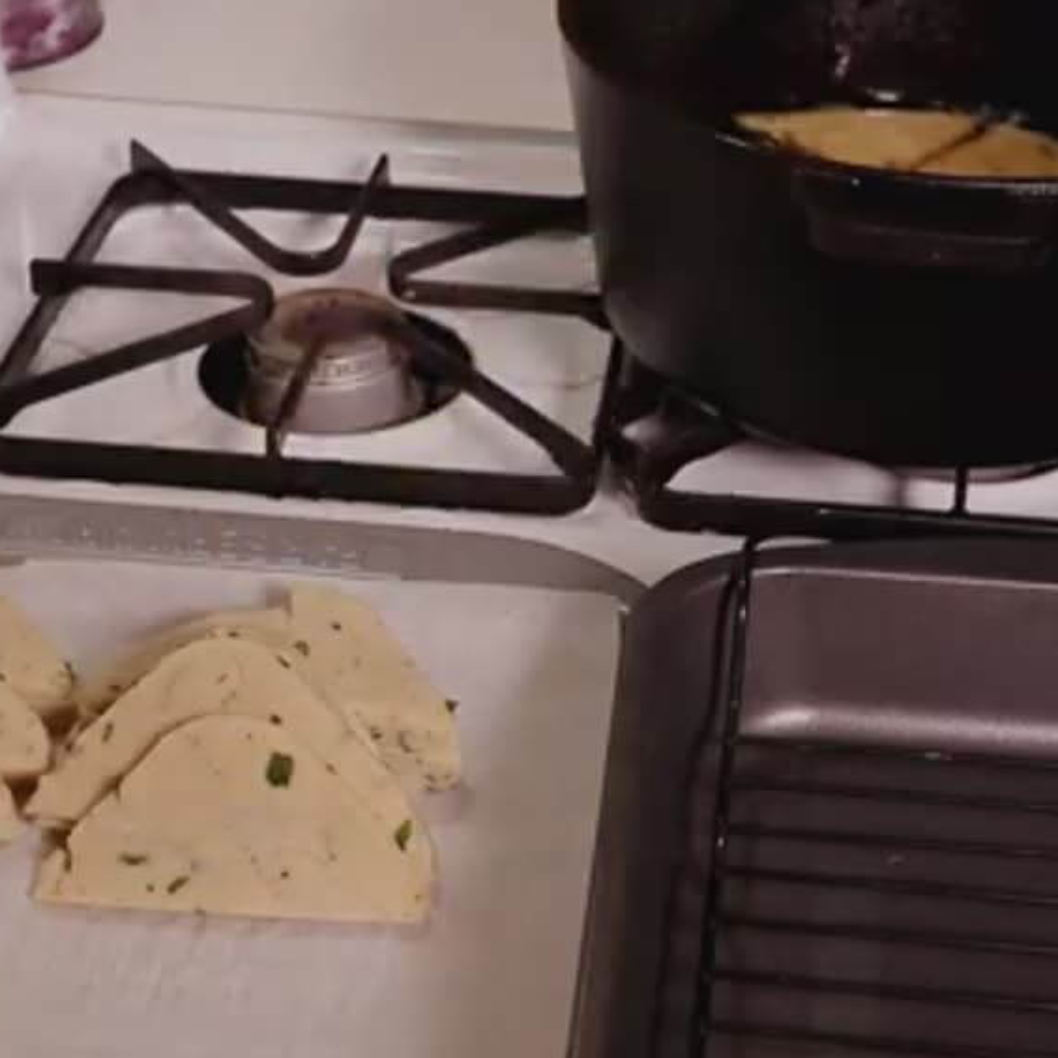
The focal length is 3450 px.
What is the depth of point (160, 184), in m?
1.352
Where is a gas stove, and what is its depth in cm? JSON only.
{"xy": [517, 364], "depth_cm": 126.5}
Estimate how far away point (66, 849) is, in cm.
101.7
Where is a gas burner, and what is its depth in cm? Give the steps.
Pixel: (304, 345)
Endpoints: (12, 345), (611, 345)
Span in the image = 611 − 12 = 599 px
Real span ≈ 21.3 cm
Distance = focal length × real span / span in the image = 3450 × 21.3 / 599 = 122.7 cm
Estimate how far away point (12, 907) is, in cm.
101.2
